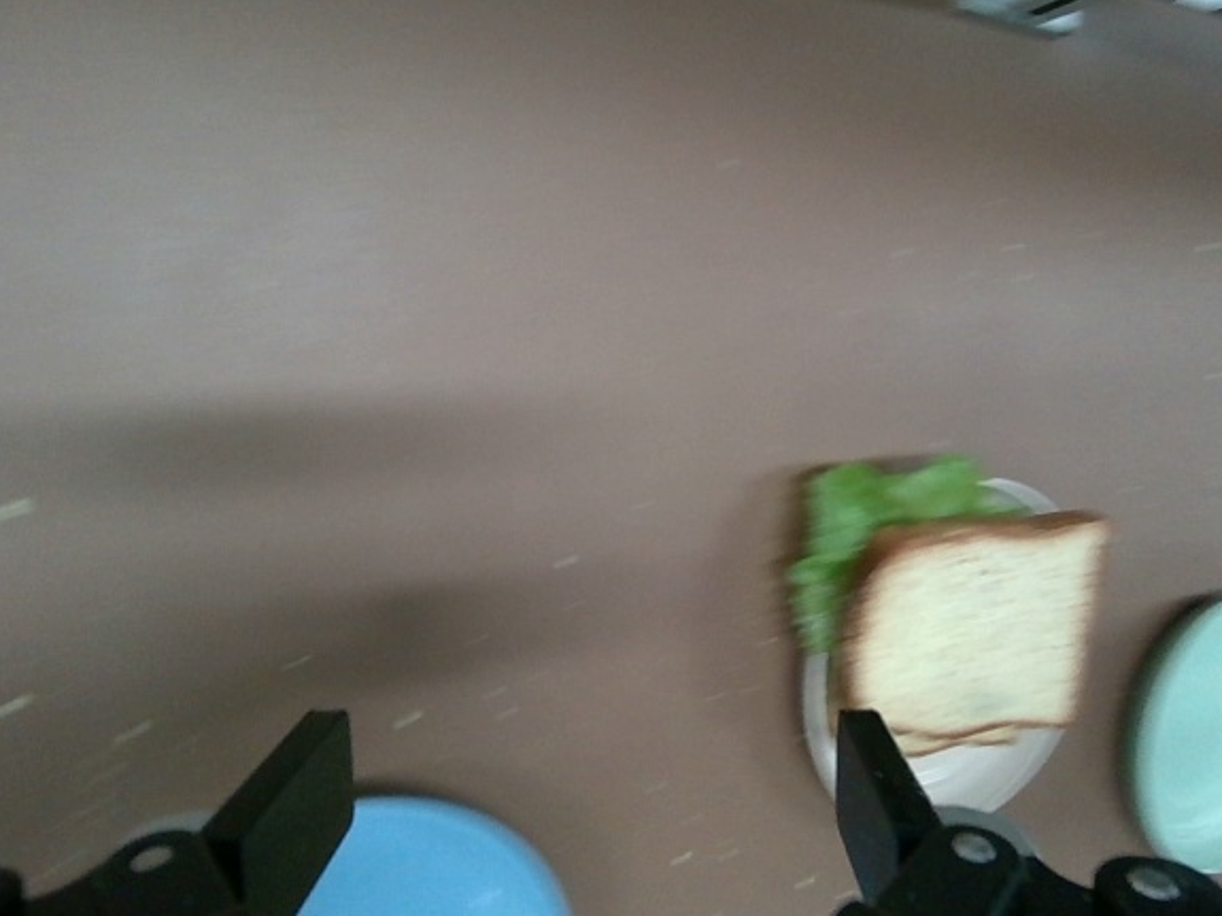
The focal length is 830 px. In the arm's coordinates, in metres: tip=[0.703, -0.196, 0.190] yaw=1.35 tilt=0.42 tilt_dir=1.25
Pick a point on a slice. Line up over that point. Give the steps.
Slice: pixel (970, 613)
Where the gripper would land: (431, 512)
Offset right in the image ≈ 0.251 m
Offset up in the image ≈ -0.072 m
Image right, in the arm's axes = (cos(yaw), sin(yaw)) = (cos(1.35), sin(1.35)) = (0.219, 0.976)
Image up, in the arm's axes = (-sin(yaw), cos(yaw)) = (-0.976, 0.219)
Move = offset right × image right + offset up × image up = 0.251 × (0.219, 0.976) + (-0.072) × (-0.976, 0.219) = (0.125, 0.229) m
New position = tip + move = (0.703, -0.196) + (0.125, 0.229) = (0.828, 0.033) m
Length of the move = √(0.125² + 0.229²) = 0.261 m
Already lined up (within 0.02 m)? 0.261 ≥ 0.02, so no
